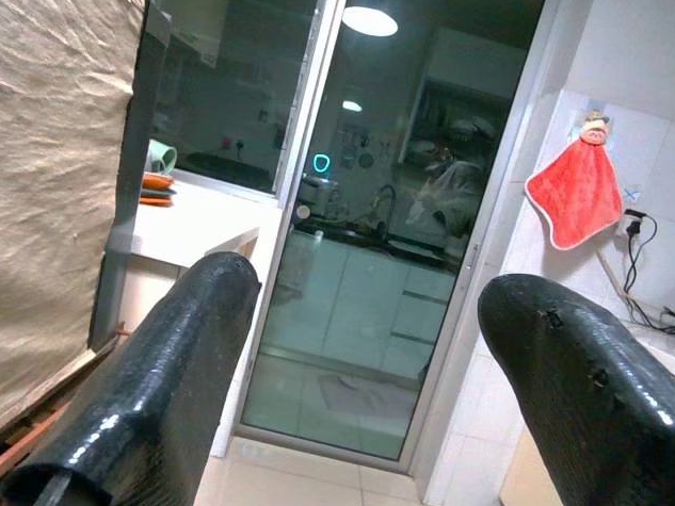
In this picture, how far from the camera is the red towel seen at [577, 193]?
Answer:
Roughly 41.7 inches.
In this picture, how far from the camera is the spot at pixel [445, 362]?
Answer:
Roughly 50.6 inches.
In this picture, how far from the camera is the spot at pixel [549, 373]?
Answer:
Roughly 3.0 inches.
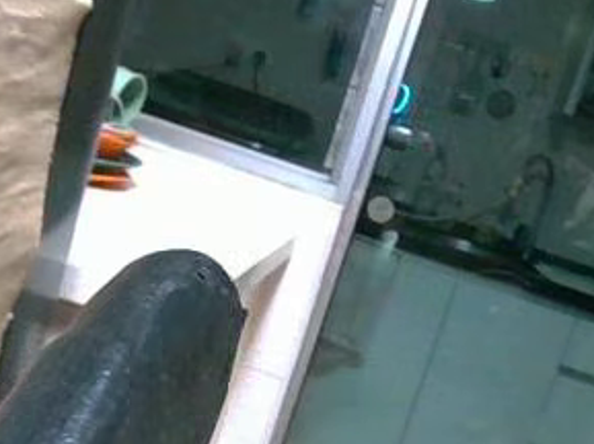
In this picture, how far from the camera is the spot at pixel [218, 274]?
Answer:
Roughly 4.1 inches.
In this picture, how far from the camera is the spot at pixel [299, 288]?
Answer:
Roughly 43.8 inches.
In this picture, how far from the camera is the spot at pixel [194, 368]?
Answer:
Roughly 3.6 inches.
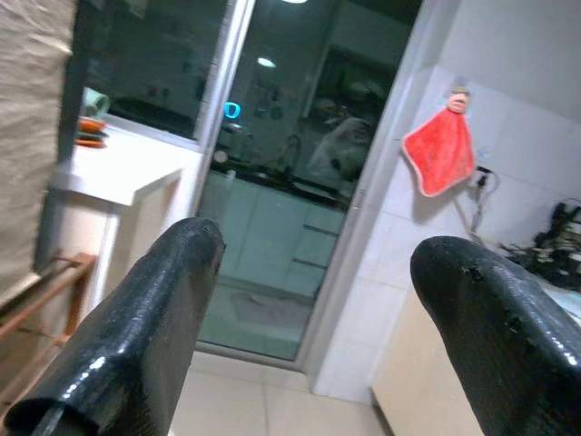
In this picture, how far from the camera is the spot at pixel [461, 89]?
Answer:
Roughly 44.1 inches.
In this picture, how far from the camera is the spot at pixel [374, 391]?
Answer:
Roughly 51.5 inches.
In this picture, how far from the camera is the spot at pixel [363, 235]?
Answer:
Roughly 49.9 inches.
